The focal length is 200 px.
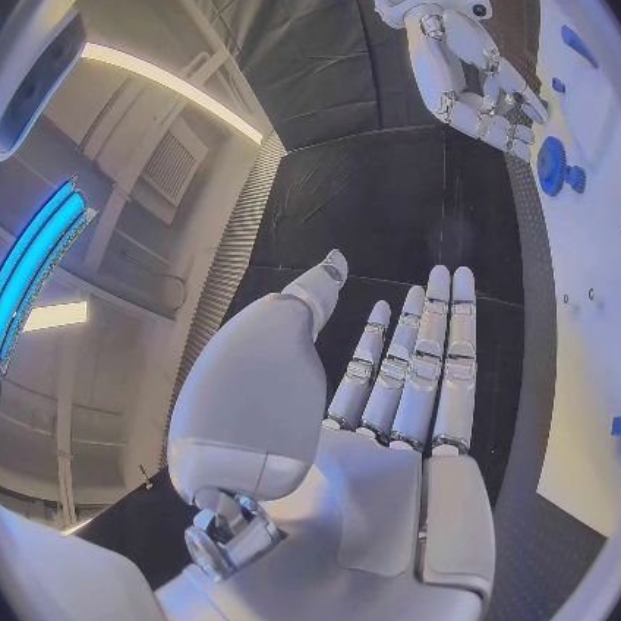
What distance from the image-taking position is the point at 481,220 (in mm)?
549

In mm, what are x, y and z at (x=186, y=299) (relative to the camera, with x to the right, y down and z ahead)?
(-1059, -77, 1501)

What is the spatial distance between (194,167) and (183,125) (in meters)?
0.385

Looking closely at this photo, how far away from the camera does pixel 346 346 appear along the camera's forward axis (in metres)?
0.712

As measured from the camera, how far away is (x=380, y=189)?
81.4 centimetres

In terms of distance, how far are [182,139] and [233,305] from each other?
160.6 cm

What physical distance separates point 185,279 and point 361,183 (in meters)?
1.538

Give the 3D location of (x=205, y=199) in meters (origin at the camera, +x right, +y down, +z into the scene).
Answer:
(-1.045, -0.881, 1.697)

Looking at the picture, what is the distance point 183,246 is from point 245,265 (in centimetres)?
84.4

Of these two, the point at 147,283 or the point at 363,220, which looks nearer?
the point at 363,220

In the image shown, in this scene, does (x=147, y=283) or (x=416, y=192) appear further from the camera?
(x=147, y=283)

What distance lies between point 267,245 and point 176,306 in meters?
1.022

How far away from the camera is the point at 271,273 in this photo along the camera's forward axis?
1028 mm

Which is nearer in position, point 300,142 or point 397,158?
point 397,158

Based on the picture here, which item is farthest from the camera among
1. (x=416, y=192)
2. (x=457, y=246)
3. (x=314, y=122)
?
(x=314, y=122)

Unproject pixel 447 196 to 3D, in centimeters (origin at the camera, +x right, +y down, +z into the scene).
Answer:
(55.7, -37.5, 64.0)

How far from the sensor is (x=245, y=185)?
1.636 meters

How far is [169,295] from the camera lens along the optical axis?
147.8cm

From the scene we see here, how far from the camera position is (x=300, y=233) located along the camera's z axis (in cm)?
98.9

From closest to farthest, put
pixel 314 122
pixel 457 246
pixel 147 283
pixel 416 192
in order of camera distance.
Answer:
pixel 457 246, pixel 416 192, pixel 314 122, pixel 147 283

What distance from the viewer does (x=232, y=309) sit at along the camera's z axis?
43.43 inches

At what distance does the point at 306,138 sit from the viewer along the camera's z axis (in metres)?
1.151

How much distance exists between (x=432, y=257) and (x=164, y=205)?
2125 mm
